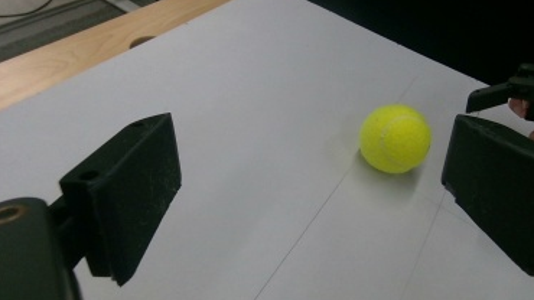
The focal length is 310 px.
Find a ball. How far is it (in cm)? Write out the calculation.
Location: (393, 137)
Edges: (360, 139), (430, 139)
Apparent span = 430 - 360 = 70 px
Actual span ≈ 6.3 cm
Depth = focal length × actual span / apparent span = 310 × 6.3 / 70 = 27.9 cm
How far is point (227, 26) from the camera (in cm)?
44.5
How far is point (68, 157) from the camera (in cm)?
27.6
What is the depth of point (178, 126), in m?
0.318
